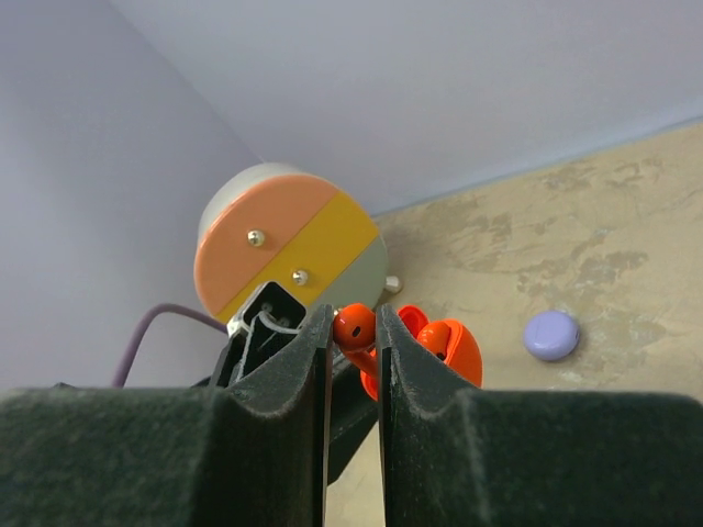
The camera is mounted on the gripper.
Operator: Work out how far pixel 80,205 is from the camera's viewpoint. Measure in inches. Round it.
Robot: 26
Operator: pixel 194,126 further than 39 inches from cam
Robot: No
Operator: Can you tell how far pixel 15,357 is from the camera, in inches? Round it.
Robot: 23
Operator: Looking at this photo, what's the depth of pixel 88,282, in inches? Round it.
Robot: 26
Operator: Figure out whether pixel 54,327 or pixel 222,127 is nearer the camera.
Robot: pixel 54,327
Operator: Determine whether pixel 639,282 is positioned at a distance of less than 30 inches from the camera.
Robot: Yes
